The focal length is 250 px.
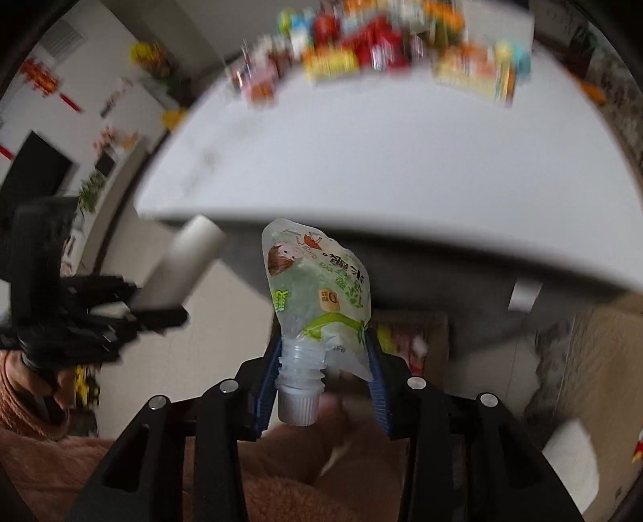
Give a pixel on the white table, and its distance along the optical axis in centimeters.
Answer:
(382, 169), 20.2 centimeters

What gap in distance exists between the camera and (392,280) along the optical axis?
0.337 m

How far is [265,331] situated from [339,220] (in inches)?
34.65

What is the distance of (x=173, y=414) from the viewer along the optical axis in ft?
0.217

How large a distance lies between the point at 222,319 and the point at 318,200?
3.328 ft

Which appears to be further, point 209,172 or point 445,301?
point 445,301

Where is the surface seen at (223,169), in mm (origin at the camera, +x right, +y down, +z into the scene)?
(-127, -137, 272)

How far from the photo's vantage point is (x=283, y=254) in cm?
12.1

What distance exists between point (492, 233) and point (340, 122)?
0.196 m

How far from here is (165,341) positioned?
3.789 ft

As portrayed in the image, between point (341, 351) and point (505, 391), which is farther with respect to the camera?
point (505, 391)

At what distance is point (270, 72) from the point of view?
0.894 feet

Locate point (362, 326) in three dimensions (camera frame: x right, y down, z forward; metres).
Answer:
(0.020, 0.024, 0.122)

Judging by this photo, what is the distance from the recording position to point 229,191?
9.96 inches

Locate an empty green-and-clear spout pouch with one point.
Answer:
[316,289]

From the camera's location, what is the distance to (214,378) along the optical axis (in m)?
0.999

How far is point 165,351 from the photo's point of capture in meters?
1.133

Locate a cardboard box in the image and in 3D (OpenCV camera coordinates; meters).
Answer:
[414, 341], at (0.296, 0.207, 0.750)
